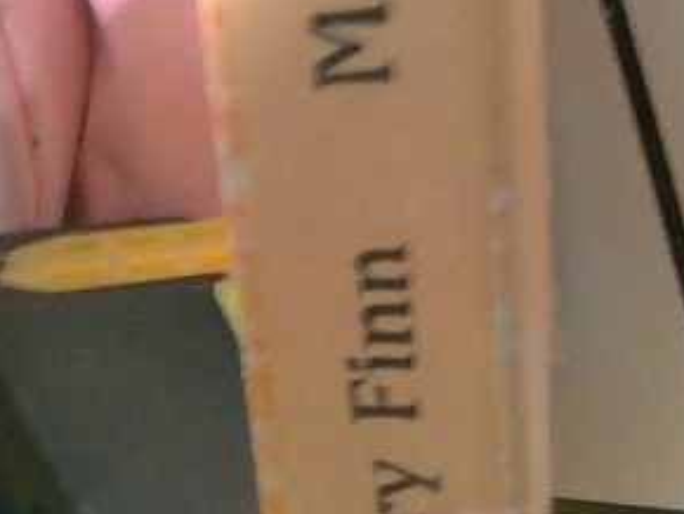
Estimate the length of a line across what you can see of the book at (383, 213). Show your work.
Physical size ≈ 2.0 cm
Endpoints: (229, 222), (545, 205)
Apparent size = sqrt((545 - 229)^2 + (222 - 205)^2) = 316 px
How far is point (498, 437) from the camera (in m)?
0.06
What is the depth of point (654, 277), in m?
0.14
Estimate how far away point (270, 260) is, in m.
0.06
